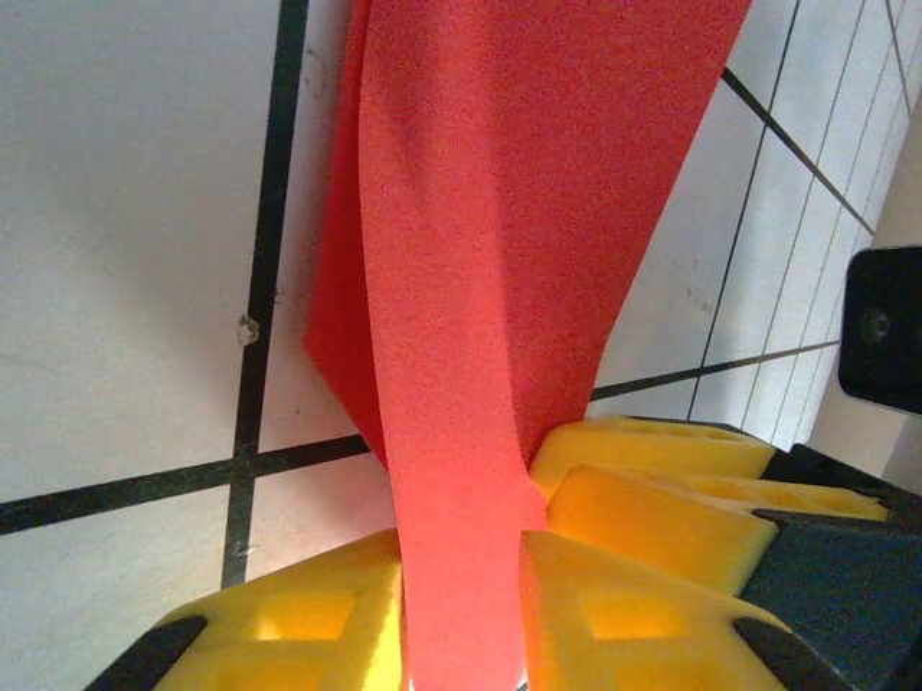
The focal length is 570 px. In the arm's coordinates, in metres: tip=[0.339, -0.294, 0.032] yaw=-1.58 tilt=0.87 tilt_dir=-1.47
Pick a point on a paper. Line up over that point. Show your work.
Paper: pixel (504, 216)
Spot straight below the gripper: (376, 502)
Gap right in the image ≈ 0.034 m
Gap up in the image ≈ 0.049 m
Image right, in the arm's axes = (cos(yaw), sin(yaw)) = (cos(-1.58), sin(-1.58)) = (-0.009, -1.000)
Image up, in the arm's axes = (-sin(yaw), cos(yaw)) = (1.000, -0.009)
Move = gap right · image right + gap up · image up = 0.034 · (-0.009, -1.000) + 0.049 · (1.000, -0.009) = (0.049, -0.034) m
New position = tip + move = (0.339, -0.294) + (0.049, -0.034) = (0.388, -0.328) m
Distance to move = √(0.049² + (-0.034)²) = 0.060 m
Lined up before the move (within 0.02 m)? 0.060 ≥ 0.02, so no
